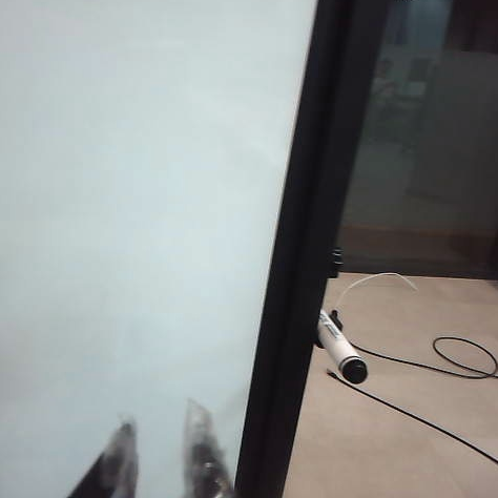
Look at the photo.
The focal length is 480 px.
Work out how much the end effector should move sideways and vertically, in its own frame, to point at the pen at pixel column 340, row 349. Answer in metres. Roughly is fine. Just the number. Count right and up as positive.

(0.09, -0.13)

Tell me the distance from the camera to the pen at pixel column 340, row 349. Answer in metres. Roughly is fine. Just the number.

0.29

